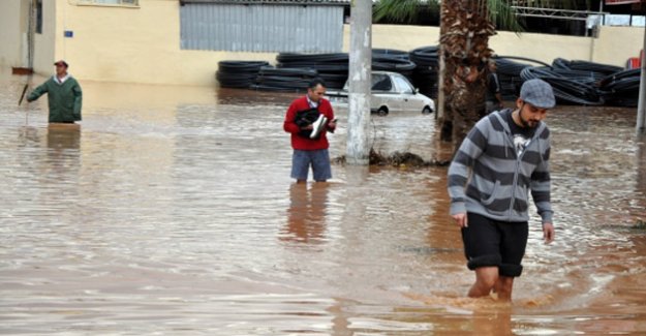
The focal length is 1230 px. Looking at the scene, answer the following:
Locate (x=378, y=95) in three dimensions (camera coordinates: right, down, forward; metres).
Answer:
(1.41, -1.82, 31.06)

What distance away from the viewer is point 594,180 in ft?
55.7

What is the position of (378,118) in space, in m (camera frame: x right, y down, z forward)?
(1.33, -1.18, 29.44)

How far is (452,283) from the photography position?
9.20m

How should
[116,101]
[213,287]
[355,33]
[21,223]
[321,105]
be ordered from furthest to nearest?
[116,101]
[355,33]
[321,105]
[21,223]
[213,287]

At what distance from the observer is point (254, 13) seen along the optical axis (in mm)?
42531

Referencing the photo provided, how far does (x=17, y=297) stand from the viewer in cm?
788

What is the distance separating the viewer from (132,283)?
335 inches

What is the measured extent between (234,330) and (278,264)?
2582 mm

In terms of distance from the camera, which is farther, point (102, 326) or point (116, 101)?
point (116, 101)

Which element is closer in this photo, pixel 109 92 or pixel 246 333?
pixel 246 333

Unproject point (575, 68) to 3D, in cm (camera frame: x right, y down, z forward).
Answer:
(786, -309, 3847)

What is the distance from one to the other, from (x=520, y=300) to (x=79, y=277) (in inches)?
122

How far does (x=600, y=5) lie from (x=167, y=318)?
37.0 metres

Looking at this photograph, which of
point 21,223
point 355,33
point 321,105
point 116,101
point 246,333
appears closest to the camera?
point 246,333

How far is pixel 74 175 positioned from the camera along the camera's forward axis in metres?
15.3

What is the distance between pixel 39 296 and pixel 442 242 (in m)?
4.37

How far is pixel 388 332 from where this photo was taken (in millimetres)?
7242

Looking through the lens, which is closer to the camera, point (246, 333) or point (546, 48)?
point (246, 333)

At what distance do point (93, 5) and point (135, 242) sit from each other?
32.3 meters

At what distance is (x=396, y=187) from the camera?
15492 millimetres

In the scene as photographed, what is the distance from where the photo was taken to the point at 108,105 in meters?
29.7

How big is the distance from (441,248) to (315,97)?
4216 mm
